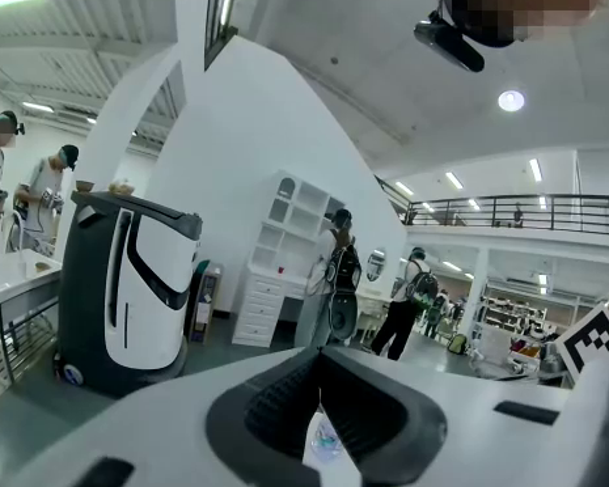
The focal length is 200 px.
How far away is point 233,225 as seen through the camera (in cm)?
216.2

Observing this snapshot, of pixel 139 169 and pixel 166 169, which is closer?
pixel 166 169

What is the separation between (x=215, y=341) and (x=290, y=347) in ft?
2.623

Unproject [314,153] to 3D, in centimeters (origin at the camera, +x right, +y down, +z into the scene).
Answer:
(13.1, -119.5, 249.2)

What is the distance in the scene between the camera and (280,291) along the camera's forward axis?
73.34 inches

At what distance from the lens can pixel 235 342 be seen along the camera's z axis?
67.81 inches

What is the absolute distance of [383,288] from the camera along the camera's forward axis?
3219mm

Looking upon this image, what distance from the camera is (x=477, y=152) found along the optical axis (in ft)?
13.824

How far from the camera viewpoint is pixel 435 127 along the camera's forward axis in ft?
15.994

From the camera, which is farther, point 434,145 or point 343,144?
point 434,145

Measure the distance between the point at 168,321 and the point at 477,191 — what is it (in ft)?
27.280

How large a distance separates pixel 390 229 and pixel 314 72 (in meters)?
5.057

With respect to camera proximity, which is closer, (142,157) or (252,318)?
(252,318)

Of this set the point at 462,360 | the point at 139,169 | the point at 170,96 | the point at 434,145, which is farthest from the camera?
the point at 434,145

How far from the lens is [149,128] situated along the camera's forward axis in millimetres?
2882

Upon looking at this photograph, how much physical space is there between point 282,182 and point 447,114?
5.572m

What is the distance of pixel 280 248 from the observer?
90.50 inches

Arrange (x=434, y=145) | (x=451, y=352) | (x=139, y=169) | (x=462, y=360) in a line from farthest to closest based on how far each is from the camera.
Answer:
(x=434, y=145)
(x=139, y=169)
(x=451, y=352)
(x=462, y=360)

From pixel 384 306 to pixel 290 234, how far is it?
1816 millimetres

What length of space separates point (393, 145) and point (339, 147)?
5012mm

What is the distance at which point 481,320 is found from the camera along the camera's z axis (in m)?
3.162

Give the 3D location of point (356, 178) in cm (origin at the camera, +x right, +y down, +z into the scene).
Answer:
(77.5, -97.6, 280.8)

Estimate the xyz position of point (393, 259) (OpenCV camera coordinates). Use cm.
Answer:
(157.6, 28.6, 327.7)
